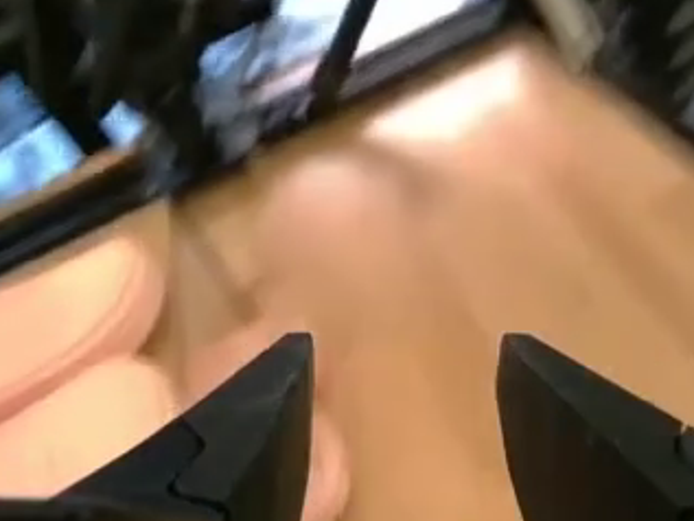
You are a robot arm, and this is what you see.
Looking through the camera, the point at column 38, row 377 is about 31 centimeters away.
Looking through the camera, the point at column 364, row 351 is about 49 centimeters away.
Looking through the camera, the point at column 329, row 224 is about 61 centimeters away.
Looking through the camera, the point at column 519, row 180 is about 57 centimeters away.
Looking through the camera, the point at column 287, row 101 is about 75 centimeters away.
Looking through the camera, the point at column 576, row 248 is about 49 centimeters away.
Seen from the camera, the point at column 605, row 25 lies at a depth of 73 centimeters.
